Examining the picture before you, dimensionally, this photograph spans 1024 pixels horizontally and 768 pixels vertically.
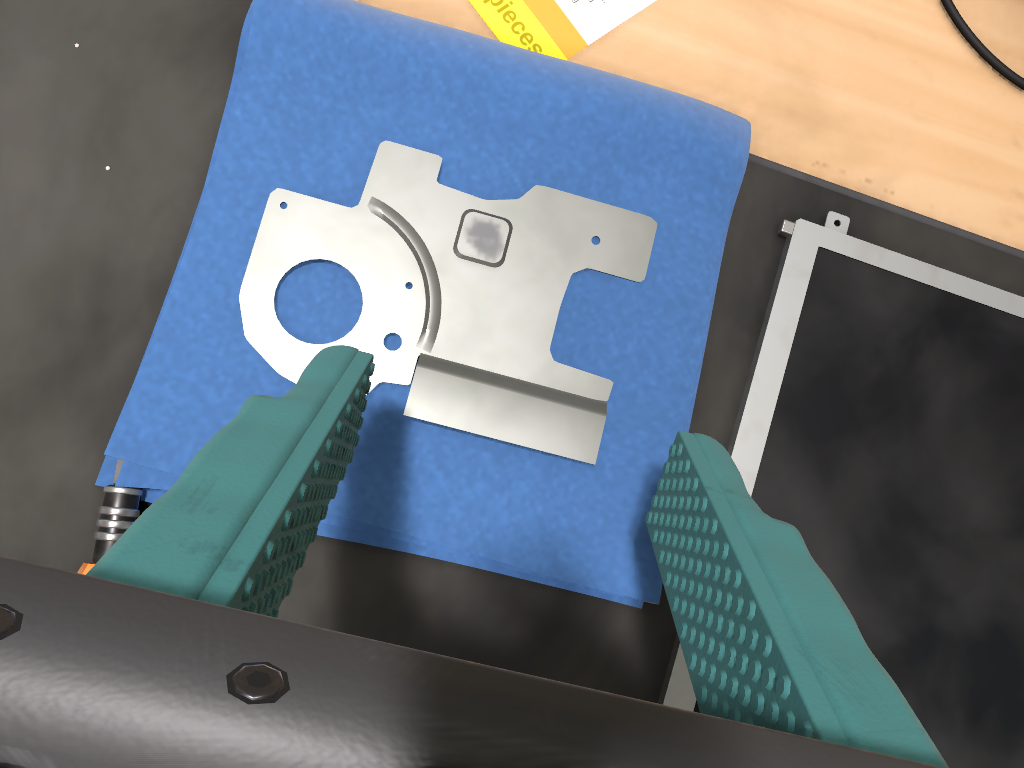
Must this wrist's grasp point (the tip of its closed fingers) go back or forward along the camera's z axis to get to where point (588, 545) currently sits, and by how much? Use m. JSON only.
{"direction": "forward", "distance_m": 0.044}

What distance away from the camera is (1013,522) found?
24.6 centimetres

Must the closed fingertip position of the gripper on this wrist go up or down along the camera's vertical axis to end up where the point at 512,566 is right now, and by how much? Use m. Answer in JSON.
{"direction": "down", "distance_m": 0.037}

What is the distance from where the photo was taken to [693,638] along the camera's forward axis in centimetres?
14.2

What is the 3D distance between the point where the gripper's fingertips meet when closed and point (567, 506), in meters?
0.05

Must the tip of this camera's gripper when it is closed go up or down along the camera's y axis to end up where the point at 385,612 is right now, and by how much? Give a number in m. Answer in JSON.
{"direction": "down", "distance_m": 0.049}

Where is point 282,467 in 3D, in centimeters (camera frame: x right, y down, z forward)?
(-3.3, 1.2, 12.2)

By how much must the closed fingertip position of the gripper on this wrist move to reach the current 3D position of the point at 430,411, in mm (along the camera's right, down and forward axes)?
(-23, -5, 42)

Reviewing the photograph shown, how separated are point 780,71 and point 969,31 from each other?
0.07 m

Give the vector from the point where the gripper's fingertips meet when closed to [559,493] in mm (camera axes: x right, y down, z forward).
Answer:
(13, 18, 46)

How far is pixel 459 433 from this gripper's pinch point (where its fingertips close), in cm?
4.9

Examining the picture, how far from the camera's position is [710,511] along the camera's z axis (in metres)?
0.15

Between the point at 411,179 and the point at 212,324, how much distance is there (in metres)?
0.07

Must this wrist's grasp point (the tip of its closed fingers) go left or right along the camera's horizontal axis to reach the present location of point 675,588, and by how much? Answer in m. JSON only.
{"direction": "right", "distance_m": 0.030}

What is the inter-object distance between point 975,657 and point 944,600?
0.70 inches

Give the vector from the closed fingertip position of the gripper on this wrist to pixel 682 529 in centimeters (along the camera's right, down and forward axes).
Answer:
(3.3, 1.6, -2.2)

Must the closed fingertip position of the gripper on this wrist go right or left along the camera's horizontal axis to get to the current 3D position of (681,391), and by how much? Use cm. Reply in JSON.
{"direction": "right", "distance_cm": 4.8}

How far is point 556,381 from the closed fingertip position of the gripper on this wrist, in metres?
0.05

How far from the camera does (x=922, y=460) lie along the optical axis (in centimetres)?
24.6

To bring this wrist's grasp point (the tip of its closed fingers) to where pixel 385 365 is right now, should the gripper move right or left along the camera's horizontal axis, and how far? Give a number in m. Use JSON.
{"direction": "left", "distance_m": 0.035}
